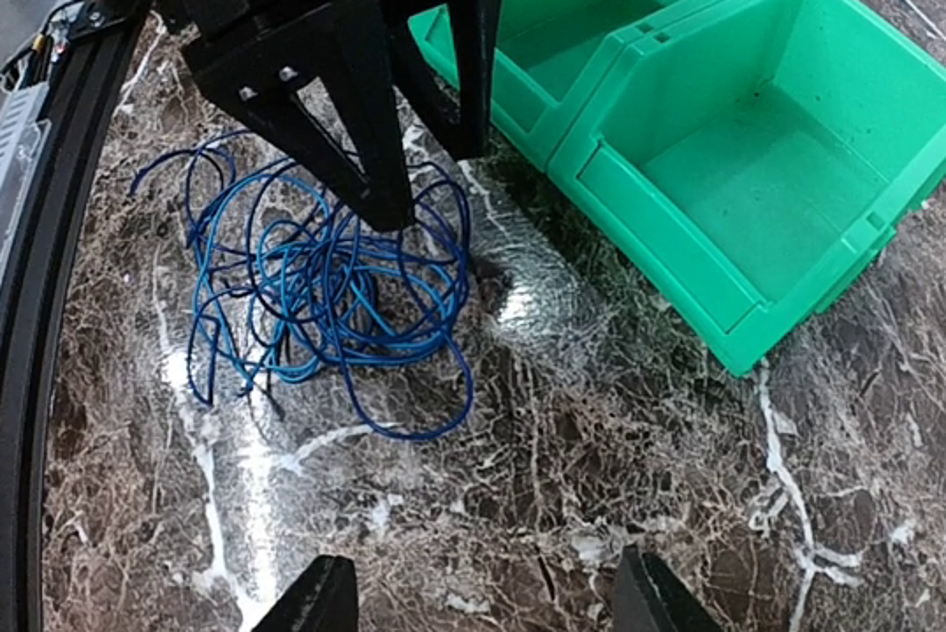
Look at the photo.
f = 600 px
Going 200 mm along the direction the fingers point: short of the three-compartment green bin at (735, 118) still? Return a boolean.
True
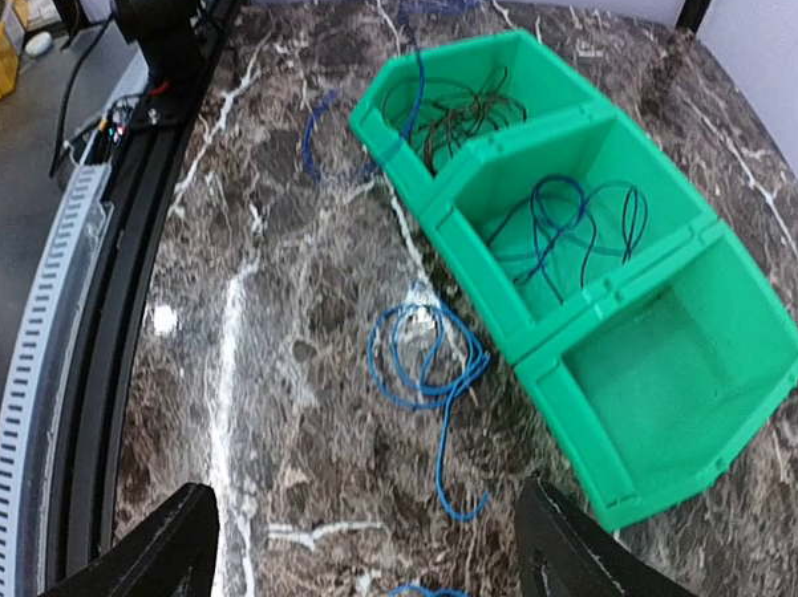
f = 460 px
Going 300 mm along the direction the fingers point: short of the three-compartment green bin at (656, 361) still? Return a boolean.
False
